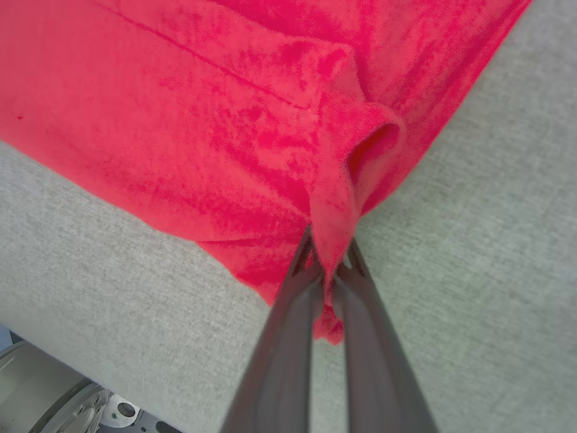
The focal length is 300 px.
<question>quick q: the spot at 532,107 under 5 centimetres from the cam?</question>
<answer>No.</answer>
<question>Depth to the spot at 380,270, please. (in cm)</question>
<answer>It's roughly 10.2 centimetres from the lens.</answer>
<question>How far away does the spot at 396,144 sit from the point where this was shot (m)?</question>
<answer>Close to 0.084 metres.</answer>
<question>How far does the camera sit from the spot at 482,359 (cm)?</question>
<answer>Roughly 10.2 centimetres.</answer>
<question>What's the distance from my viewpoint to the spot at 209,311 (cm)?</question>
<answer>Approximately 12.5 centimetres.</answer>
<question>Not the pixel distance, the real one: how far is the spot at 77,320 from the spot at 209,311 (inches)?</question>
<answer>Roughly 2.9 inches in a straight line.</answer>
